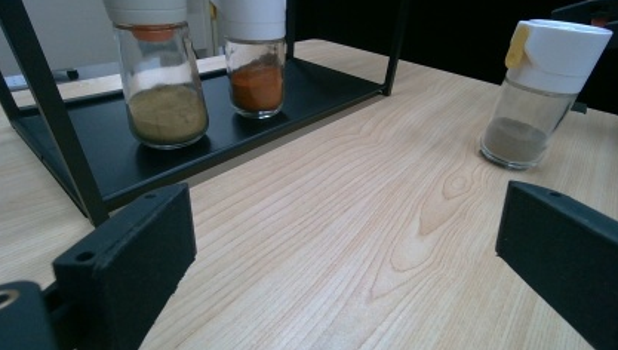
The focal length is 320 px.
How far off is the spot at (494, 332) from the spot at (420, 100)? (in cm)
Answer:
37.6 centimetres
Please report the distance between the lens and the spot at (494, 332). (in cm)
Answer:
17.4 centimetres
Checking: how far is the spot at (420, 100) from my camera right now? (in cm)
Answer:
48.5 centimetres
